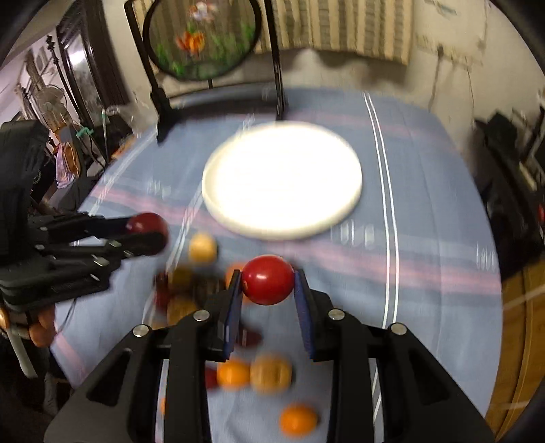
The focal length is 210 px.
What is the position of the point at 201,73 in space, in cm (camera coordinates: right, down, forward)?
(-16.9, -36.3, 39.6)

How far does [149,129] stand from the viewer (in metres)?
0.551

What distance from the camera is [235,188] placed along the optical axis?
13.42 inches

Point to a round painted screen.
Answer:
(204,37)

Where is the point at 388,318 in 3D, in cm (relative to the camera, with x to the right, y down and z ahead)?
(14.0, 11.3, 19.9)

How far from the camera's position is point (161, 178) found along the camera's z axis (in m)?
0.393

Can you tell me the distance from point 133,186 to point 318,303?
46.6 cm

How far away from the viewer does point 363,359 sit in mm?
50

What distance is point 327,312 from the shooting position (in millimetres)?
78

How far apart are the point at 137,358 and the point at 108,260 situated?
8.3 centimetres

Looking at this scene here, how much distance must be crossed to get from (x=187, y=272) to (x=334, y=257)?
0.188 m

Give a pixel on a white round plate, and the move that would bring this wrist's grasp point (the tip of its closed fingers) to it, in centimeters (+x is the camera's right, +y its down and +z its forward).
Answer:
(283, 179), offset (2.0, -10.8, 21.3)

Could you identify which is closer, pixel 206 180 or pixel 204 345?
pixel 204 345

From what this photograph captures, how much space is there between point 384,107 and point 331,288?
490 millimetres

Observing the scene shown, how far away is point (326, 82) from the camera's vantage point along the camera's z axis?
888 millimetres

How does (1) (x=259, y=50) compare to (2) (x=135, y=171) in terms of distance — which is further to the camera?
(1) (x=259, y=50)

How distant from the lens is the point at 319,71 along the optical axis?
841mm

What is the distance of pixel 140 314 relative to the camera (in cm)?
23.7

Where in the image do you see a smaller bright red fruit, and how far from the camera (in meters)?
(267,279), 0.111 meters

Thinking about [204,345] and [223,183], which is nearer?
[204,345]
